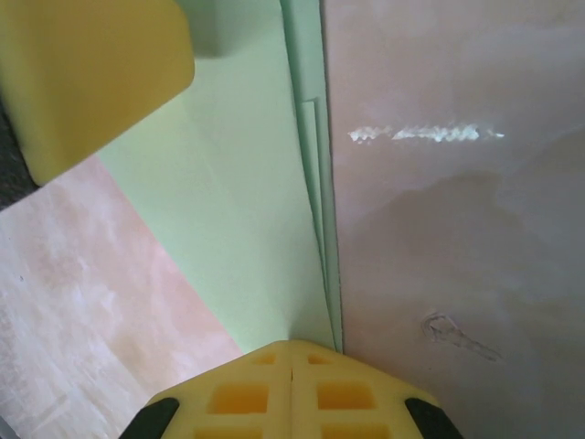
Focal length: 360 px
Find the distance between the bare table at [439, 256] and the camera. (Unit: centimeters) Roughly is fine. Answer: ~7 centimeters
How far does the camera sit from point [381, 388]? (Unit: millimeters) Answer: ~66 millimeters
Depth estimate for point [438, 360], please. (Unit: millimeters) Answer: ~70 millimeters
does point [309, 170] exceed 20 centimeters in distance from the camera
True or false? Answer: False
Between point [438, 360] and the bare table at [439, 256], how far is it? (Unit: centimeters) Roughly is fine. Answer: ~2 centimeters
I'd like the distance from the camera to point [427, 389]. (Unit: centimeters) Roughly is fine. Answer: ~7 centimeters
